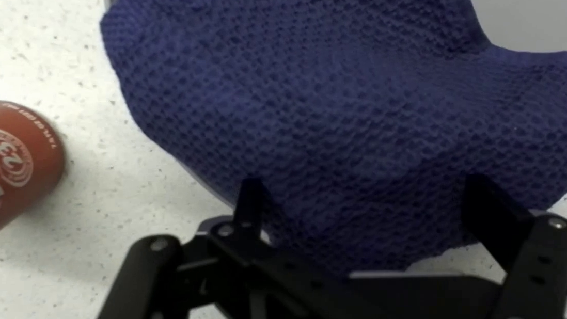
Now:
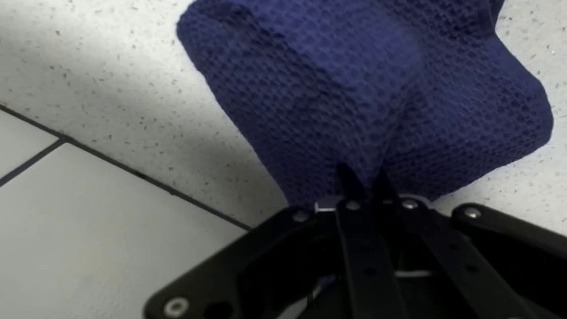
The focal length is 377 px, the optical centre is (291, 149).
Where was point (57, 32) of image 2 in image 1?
out of view
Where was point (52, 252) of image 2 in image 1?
out of view
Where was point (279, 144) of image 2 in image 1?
moved
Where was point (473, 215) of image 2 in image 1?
on the gripper
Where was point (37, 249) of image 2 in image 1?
out of view
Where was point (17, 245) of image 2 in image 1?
out of view
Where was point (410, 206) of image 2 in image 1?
on the gripper
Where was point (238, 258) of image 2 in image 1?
on the gripper
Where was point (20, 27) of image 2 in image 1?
out of view
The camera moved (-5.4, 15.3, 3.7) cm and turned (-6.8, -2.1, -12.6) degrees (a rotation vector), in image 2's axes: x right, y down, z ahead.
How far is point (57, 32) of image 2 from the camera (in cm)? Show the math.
Same point in image 1: out of view, so can't triangulate
Estimated depth ≈ 23.3 cm
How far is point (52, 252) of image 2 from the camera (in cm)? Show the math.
Same point in image 1: out of view, so can't triangulate
Estimated depth ≈ 19.3 cm
